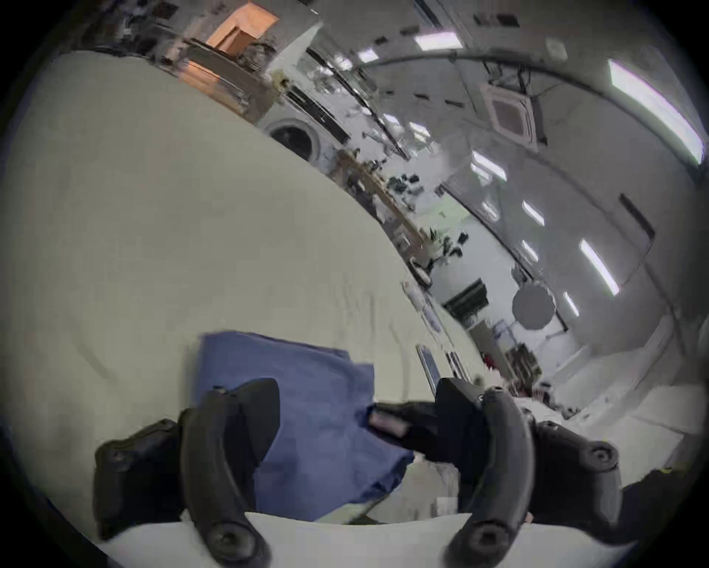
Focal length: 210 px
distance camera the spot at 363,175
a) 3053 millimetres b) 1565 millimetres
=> b
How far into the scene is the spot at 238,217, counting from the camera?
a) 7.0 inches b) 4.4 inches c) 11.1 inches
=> c
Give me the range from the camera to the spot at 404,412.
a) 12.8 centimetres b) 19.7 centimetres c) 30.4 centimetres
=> b
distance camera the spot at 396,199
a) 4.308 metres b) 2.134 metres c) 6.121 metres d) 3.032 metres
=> a
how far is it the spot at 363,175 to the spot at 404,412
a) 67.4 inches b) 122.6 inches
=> a
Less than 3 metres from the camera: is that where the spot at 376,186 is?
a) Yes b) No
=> a
